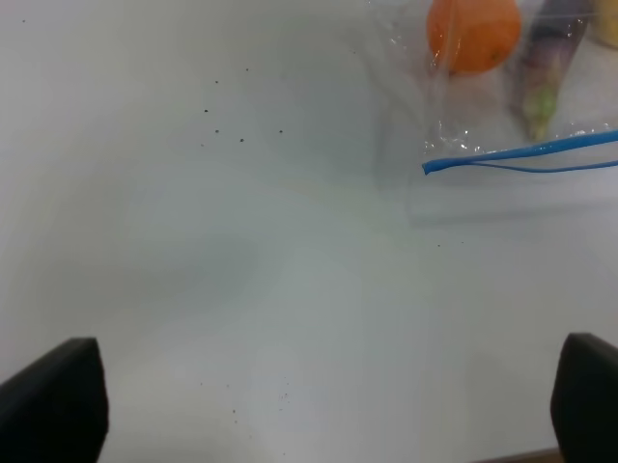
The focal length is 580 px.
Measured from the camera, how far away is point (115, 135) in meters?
0.37

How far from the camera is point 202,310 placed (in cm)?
32.1

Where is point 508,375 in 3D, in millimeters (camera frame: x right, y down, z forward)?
(102, 74, 311)

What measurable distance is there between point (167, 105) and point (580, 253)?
0.27 metres

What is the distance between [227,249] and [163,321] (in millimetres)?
53

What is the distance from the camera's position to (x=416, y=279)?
0.33 m

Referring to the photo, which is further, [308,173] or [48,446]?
[308,173]

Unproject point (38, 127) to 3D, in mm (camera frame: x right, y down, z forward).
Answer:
(-172, -67, 368)

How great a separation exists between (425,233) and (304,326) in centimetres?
9.0

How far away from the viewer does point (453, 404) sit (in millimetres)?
305

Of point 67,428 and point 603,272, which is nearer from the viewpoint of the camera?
point 67,428

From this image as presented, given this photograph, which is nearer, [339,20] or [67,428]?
[67,428]

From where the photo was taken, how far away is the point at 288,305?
1.059 feet

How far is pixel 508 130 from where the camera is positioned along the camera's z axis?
14.83 inches

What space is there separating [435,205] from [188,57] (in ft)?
0.63

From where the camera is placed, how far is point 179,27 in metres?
0.40

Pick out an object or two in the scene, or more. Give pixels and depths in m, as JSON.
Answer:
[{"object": "bag", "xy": [502, 107], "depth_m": 0.385}]

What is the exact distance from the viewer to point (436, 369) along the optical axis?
311 millimetres
